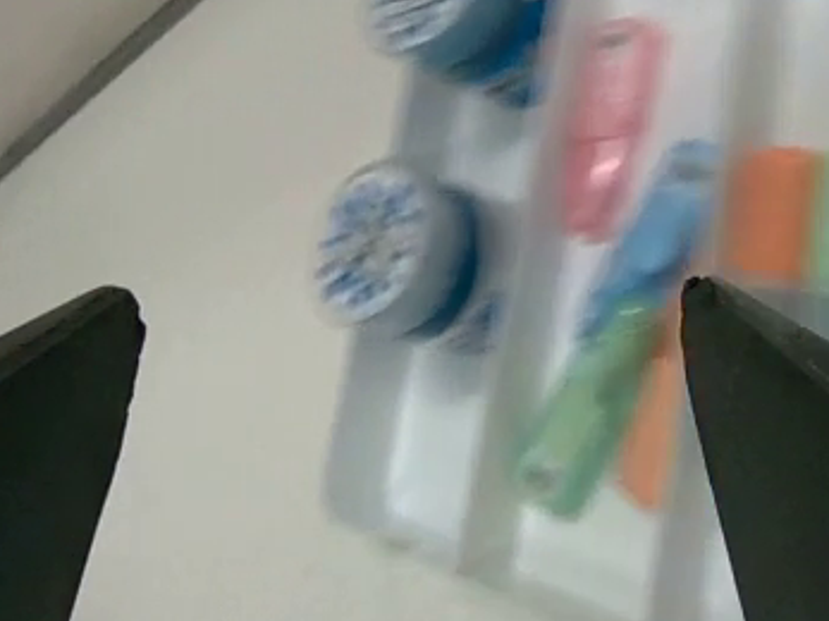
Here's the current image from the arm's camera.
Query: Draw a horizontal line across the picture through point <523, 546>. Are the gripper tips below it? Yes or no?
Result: No.
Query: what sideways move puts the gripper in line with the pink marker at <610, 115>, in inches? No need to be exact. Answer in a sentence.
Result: The side-to-side move that centers the gripper on the pink marker at <610, 115> is 3 inches to the right.
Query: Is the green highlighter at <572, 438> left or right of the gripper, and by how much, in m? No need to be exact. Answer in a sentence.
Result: The TCP must translate sideways to align with the green highlighter at <572, 438>, by 0.05 meters to the right.
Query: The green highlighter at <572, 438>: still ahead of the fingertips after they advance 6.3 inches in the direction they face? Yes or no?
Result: No
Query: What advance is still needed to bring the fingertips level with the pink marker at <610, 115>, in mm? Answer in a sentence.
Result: Ignoring sideways offset, the pink marker at <610, 115> is ahead of the fingertips along the tool axis by 168 millimeters.
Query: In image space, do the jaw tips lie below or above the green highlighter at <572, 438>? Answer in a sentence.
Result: The jaw tips appear above the green highlighter at <572, 438> in the camera image.
